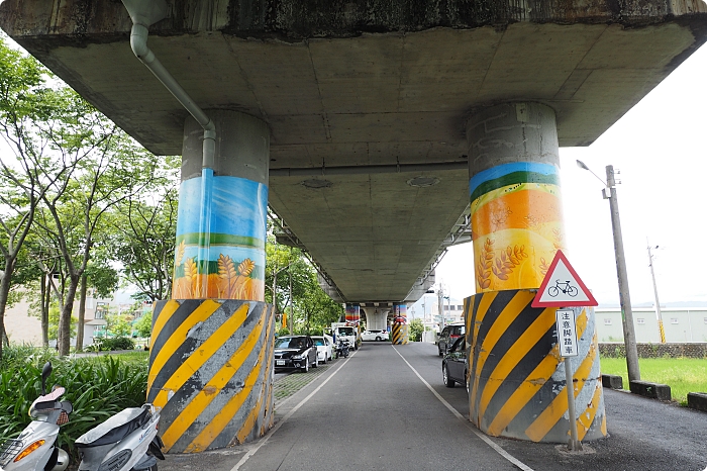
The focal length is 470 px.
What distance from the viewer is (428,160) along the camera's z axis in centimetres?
1100

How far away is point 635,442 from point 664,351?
1781 cm

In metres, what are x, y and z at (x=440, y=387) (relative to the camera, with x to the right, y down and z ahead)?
(2.54, 4.43, 13.60)

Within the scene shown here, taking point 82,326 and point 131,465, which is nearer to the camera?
point 131,465

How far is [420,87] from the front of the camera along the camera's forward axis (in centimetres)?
754

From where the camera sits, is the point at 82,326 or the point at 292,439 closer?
the point at 292,439

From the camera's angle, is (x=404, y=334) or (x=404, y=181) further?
(x=404, y=334)

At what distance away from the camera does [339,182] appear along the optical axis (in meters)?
13.2

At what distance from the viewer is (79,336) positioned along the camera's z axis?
24297mm

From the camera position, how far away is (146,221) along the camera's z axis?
20.5 meters

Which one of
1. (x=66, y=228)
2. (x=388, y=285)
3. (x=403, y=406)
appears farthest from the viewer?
(x=388, y=285)

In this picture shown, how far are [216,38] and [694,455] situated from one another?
8.35 meters

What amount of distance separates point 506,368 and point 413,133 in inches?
191

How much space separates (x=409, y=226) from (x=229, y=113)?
37.7 feet

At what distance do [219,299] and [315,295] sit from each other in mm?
51874

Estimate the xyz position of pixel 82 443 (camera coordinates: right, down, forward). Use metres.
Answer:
(-2.41, 1.85, 4.15)

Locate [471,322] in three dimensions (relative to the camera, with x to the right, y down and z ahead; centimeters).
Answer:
(201, 149, 798)

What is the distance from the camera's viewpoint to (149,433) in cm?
467

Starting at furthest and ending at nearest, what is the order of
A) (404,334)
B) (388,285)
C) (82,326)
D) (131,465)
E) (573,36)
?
(404,334)
(388,285)
(82,326)
(573,36)
(131,465)

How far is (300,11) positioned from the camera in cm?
619

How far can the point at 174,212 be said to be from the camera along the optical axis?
20.8 metres

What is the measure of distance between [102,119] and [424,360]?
747 inches

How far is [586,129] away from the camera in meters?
9.38
